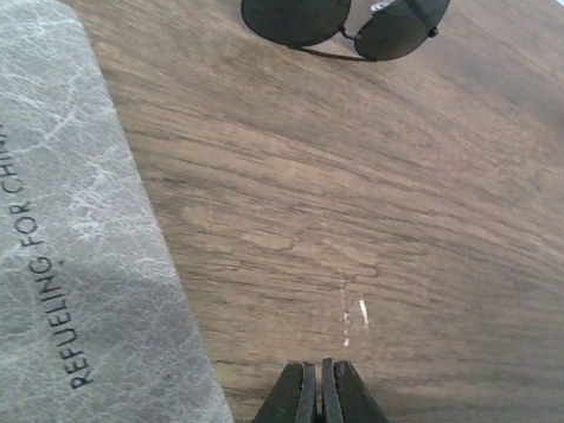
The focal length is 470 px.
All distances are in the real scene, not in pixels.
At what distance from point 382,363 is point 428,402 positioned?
0.028m

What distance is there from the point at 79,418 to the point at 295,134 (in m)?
0.153

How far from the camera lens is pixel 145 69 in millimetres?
193

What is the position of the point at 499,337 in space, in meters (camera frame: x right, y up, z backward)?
(0.114, -0.066, -0.234)

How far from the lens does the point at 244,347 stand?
0.164 meters

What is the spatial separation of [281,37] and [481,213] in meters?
0.155

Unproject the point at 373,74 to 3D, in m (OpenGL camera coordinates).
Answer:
(0.055, 0.083, -0.277)

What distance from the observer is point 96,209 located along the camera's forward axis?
0.122 m

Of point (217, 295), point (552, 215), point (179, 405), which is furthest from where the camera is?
point (552, 215)

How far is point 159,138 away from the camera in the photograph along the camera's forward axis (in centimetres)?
18.3

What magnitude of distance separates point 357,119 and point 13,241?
0.183 meters

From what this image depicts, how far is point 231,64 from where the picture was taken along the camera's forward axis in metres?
0.220

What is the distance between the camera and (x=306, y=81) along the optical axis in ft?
0.794

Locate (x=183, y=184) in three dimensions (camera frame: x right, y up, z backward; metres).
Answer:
(-0.037, 0.010, -0.179)

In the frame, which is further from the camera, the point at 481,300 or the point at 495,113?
the point at 495,113

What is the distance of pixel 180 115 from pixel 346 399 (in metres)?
0.148

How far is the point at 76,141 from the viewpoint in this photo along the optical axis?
0.127 metres

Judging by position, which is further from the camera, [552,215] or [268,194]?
[552,215]

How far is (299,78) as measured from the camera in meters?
0.240

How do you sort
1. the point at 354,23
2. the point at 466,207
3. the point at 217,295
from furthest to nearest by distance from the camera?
the point at 354,23 > the point at 466,207 > the point at 217,295

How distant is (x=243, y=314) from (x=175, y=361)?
5.5cm

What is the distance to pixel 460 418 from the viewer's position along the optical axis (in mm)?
198

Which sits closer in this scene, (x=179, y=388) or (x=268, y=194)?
(x=179, y=388)
